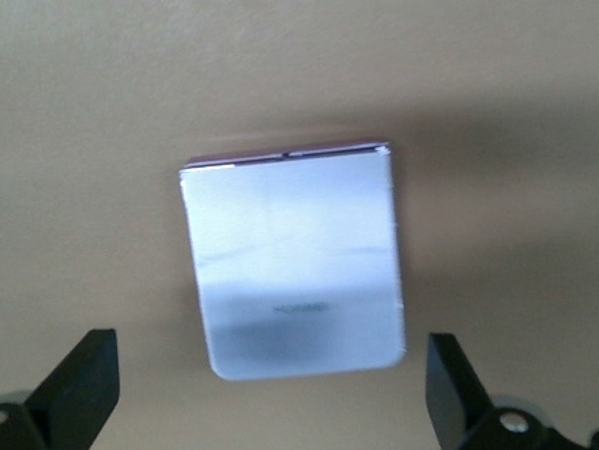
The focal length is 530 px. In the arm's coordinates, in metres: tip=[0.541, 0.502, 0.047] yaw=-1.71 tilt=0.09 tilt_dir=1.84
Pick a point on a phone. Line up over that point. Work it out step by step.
Phone: pixel (292, 262)
Spot straight below the gripper: (287, 311)
Offset right in the picture ≈ 0.002 m
Offset up in the picture ≈ 0.019 m
Picture right, in the arm's axes = (cos(yaw), sin(yaw)) = (cos(-1.71), sin(-1.71)) = (-0.139, -0.990)
Picture up, in the arm's axes = (-sin(yaw), cos(yaw)) = (0.990, -0.139)
Move = offset right · picture right + offset up · picture up = 0.002 · (-0.139, -0.990) + 0.019 · (0.990, -0.139) = (0.019, -0.005) m
New position = tip + move = (0.541, 0.502) + (0.019, -0.005) = (0.560, 0.497) m
Distance to move = √(0.019² + (-0.005)²) = 0.01965 m
Already lined up (within 0.02 m)? 0.01965 < 0.02, so yes
